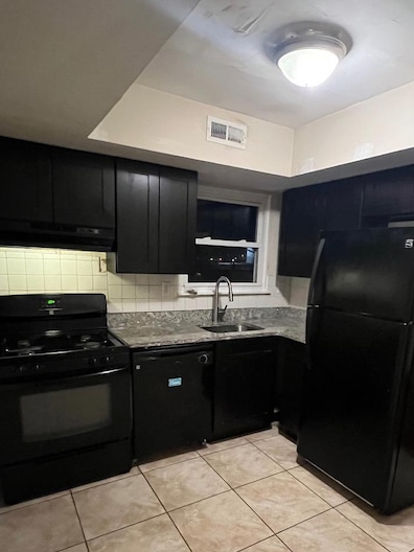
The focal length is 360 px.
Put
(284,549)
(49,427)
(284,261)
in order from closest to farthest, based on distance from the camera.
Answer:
(284,549) → (49,427) → (284,261)

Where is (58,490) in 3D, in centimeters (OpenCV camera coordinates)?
(-96, 140, 221)

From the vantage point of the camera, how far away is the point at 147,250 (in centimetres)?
277

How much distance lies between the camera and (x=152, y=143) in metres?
2.50

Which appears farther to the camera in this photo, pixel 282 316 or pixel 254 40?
pixel 282 316

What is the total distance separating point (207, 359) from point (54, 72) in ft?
6.23

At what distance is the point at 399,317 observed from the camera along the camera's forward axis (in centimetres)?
190

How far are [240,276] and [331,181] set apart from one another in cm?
118

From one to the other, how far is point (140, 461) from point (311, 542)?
53.1 inches

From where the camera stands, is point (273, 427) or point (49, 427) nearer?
point (49, 427)

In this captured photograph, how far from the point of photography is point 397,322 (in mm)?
1900

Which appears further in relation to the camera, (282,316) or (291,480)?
(282,316)

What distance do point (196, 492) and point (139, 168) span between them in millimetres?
2248

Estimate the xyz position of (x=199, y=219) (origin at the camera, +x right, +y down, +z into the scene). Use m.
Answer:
(-0.05, -0.47, 3.43)

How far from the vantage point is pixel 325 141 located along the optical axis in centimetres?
271

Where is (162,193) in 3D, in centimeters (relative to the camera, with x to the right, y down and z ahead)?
(-31, -56, 282)

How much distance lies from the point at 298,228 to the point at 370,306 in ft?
4.78

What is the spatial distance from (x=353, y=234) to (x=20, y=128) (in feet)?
6.50

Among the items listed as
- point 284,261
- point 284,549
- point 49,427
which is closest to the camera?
point 284,549

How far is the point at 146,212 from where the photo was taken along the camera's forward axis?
109 inches

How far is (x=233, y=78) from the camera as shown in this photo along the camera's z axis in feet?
7.51

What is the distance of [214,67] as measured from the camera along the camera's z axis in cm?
218

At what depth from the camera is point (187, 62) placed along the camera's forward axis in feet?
7.06
